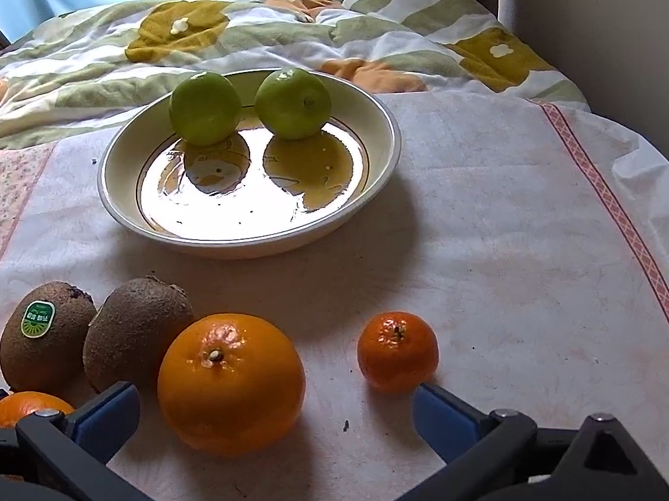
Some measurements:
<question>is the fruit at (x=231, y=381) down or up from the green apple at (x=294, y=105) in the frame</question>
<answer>Down</answer>
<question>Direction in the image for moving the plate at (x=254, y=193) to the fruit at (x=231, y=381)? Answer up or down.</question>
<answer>Down</answer>
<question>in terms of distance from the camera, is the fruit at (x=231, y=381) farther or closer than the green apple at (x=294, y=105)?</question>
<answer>Closer</answer>
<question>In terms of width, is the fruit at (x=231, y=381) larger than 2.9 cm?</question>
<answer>Yes</answer>
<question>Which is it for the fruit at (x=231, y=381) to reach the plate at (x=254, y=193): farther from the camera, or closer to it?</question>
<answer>Farther</answer>
